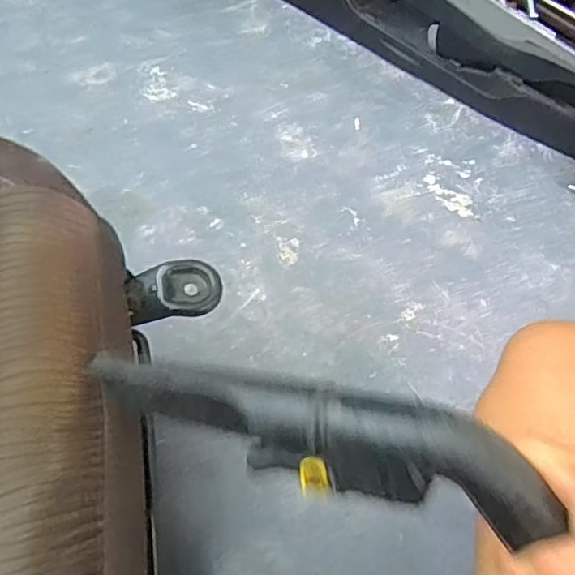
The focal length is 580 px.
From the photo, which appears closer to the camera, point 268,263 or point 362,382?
point 362,382

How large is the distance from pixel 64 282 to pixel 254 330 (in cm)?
44.7

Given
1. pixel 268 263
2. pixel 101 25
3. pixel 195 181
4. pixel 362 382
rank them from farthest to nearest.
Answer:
pixel 101 25 > pixel 195 181 > pixel 268 263 > pixel 362 382

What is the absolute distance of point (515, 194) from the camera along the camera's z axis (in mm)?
962

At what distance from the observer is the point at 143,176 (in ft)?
3.22

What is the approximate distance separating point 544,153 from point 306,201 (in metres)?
0.46

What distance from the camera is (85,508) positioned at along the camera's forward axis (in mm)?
351

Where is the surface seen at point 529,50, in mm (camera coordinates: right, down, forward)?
(407, -400, 908)

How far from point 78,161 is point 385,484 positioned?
83.2cm

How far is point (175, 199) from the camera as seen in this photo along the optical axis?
0.97 meters

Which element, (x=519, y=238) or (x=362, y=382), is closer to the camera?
(x=362, y=382)

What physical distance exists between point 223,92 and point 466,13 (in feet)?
1.54

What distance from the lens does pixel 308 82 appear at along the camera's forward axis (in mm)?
1102

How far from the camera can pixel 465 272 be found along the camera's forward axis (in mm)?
889

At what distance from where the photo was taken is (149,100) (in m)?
1.07

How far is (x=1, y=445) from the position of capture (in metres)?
0.35

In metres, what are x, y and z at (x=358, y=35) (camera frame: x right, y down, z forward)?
(0.146, -0.523, 1.151)

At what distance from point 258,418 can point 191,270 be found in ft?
1.18

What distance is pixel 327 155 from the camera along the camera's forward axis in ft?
3.29

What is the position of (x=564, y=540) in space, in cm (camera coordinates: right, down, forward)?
(13.6, 12.3, 28.4)

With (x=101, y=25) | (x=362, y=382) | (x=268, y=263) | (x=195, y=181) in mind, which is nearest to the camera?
(x=362, y=382)

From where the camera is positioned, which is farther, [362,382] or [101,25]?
[101,25]

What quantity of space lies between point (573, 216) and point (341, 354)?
1.579ft
